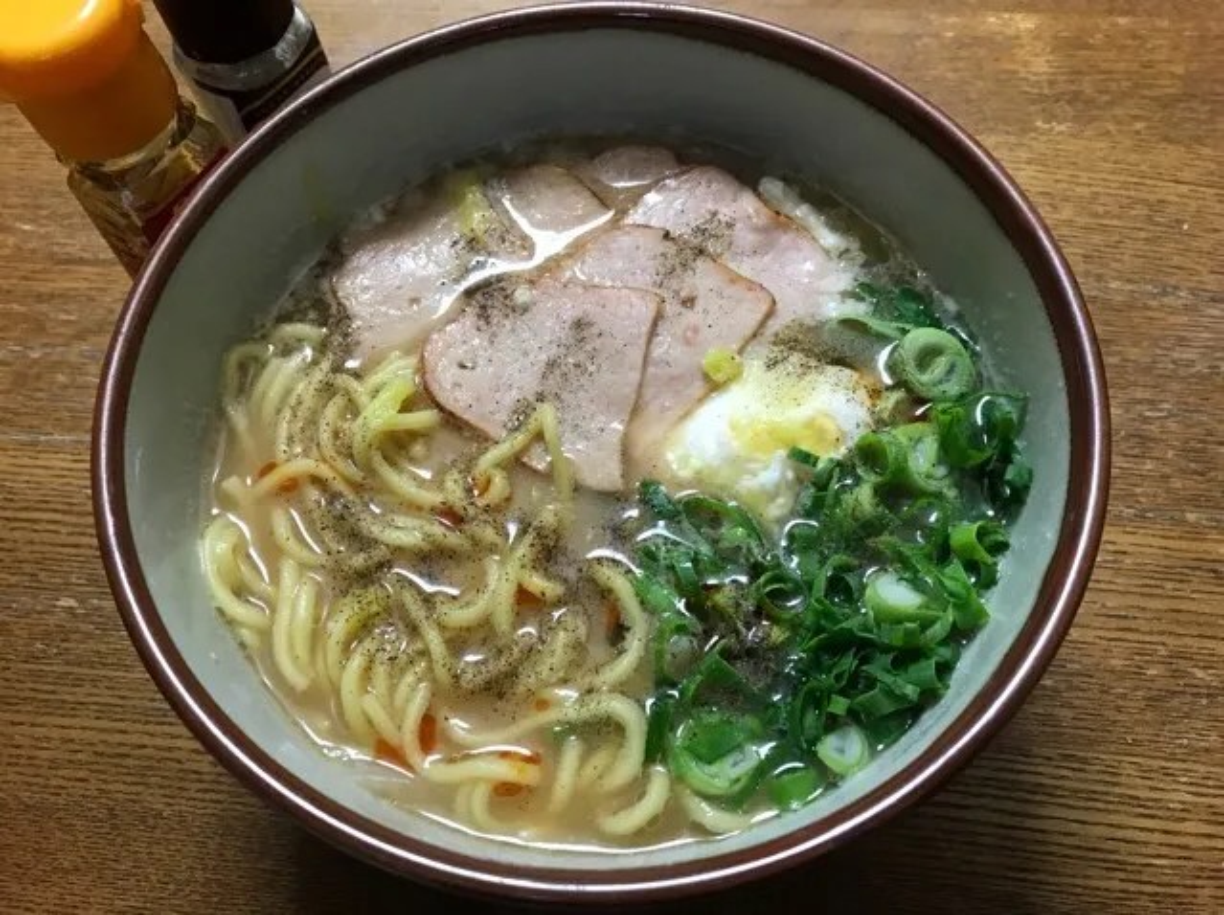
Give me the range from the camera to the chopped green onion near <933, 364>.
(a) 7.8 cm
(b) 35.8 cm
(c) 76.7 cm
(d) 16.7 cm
b
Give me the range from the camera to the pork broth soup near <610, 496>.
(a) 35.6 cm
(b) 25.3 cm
a
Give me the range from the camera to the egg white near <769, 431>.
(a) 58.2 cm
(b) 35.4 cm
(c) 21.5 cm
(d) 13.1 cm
b
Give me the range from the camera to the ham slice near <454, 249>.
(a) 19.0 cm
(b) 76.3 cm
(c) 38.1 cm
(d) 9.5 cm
c
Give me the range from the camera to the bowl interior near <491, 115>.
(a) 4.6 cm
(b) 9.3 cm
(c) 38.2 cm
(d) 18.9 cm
c
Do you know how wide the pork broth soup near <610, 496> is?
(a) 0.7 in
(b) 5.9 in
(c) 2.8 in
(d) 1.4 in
b
